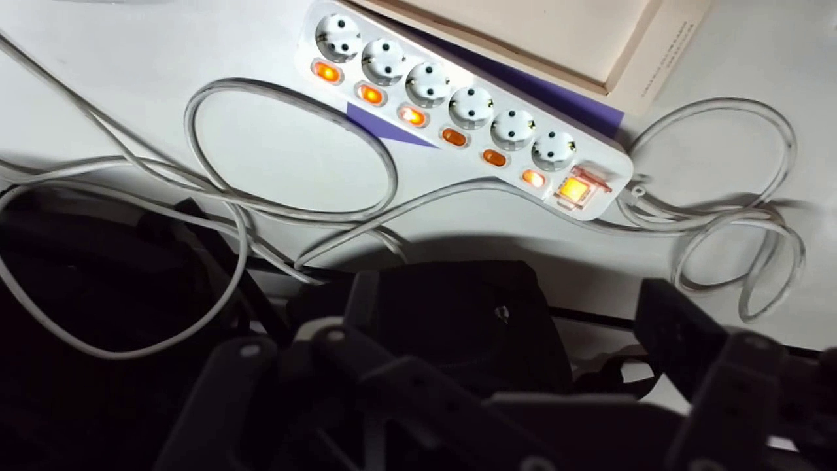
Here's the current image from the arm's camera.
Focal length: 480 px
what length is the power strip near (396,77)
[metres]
0.313

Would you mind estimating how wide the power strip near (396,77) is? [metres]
0.076

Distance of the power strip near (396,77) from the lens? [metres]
0.426

